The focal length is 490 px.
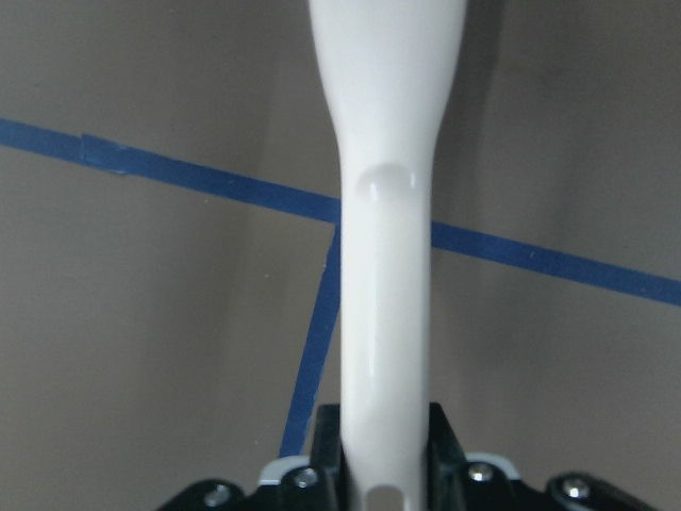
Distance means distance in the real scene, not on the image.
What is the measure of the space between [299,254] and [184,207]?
4.7 centimetres

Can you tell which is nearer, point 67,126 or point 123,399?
point 67,126

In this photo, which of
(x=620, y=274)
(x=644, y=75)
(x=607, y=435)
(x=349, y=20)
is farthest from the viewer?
(x=607, y=435)

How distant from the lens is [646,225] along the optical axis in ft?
0.598

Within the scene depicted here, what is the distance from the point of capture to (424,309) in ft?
0.413

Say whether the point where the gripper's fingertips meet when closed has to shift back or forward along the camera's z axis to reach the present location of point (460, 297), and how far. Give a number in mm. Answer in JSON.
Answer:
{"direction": "forward", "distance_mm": 34}

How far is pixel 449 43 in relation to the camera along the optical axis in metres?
0.124

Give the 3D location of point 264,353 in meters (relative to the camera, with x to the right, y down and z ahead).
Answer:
(-0.034, 0.042, 0.204)

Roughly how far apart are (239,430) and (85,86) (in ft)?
0.495

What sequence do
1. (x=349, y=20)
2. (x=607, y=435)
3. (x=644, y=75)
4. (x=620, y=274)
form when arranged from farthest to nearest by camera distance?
(x=607, y=435)
(x=620, y=274)
(x=644, y=75)
(x=349, y=20)

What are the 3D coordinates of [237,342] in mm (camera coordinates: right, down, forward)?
(-45, 37, 203)

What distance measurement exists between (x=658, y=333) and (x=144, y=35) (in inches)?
8.76

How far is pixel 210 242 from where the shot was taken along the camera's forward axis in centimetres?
18.9

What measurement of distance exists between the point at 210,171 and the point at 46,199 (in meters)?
0.065

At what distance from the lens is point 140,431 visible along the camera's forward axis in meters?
0.219

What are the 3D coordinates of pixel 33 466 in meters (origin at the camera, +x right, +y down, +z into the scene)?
(-0.146, 0.100, 0.227)

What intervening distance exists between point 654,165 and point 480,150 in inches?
2.47

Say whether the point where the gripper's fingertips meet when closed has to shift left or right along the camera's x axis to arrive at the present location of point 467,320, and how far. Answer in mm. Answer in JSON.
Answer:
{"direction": "right", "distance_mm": 38}

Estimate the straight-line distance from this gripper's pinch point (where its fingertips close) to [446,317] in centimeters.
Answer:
5.8

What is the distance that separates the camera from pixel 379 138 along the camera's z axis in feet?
0.397

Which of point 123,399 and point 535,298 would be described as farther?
point 123,399

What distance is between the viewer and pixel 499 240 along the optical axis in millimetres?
186

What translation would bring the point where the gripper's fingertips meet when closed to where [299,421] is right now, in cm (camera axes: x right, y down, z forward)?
(-3.1, 1.3, 5.4)

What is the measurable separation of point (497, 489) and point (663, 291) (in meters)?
0.128

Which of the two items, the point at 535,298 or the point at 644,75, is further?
the point at 535,298

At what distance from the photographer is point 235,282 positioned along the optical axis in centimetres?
19.4

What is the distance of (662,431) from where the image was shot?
0.694ft
